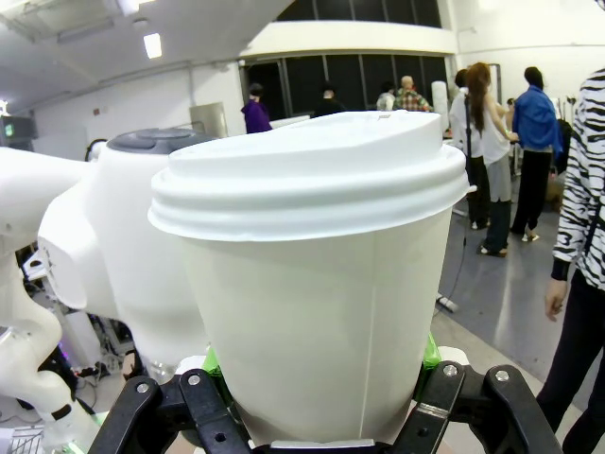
Depth check: which is nearer the camera, pixel 511,355 or pixel 216,22? Answer: The closer one is pixel 511,355.
Tell me the distance from the viewpoint to pixel 213,18. Round it. Answer: Pixel 213,18 sits about 10 ft away.
Find the distance between pixel 290,50 and the camera. Round it. Answer: Roughly 19 ft from the viewpoint.
what is distance of pixel 184,108 to the camera
Round it. Answer: The depth is 19 ft.
Depth to pixel 316,91, please. Round it. Answer: Somewhere near 21 ft.
What is the distance between the camera and pixel 469,23? Round it. Answer: Pixel 469,23 sits about 19 ft away.
